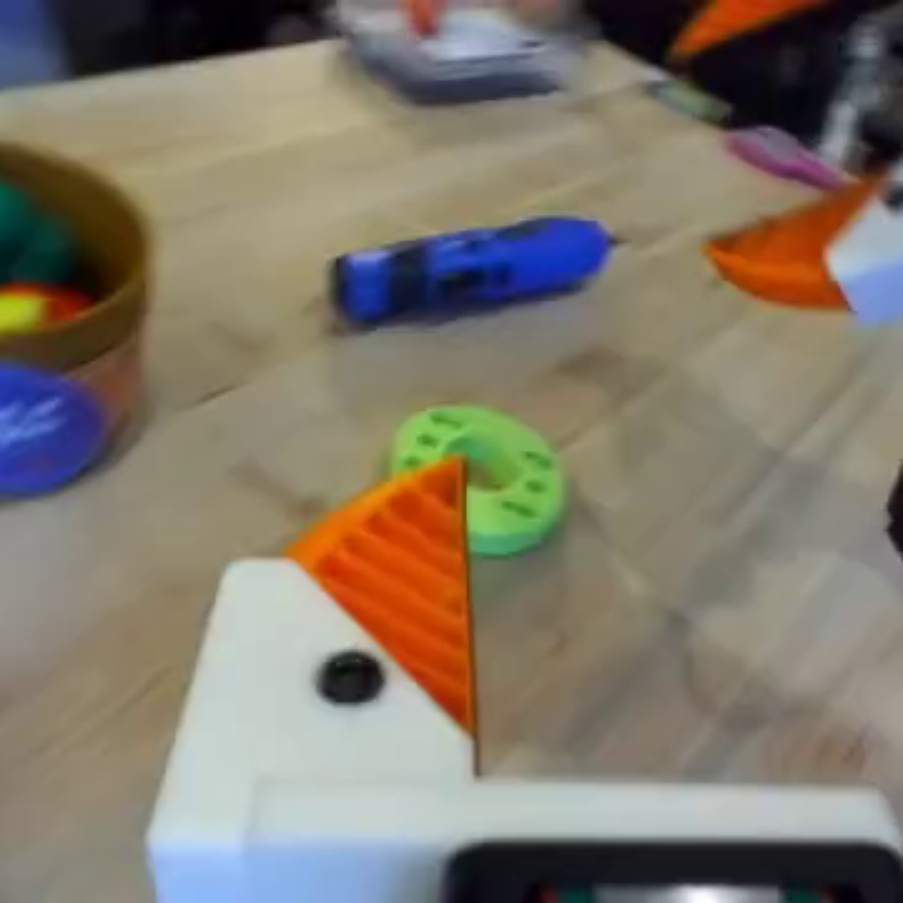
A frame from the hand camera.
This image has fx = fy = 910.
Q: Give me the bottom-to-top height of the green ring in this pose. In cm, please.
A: It stands 2.3 cm high.
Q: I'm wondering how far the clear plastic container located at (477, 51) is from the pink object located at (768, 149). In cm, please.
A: Somewhere around 30.4 cm.
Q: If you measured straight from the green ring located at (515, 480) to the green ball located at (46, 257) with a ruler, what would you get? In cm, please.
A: Just about 23.4 cm.
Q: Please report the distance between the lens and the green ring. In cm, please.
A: It's roughly 45.6 cm from the lens.
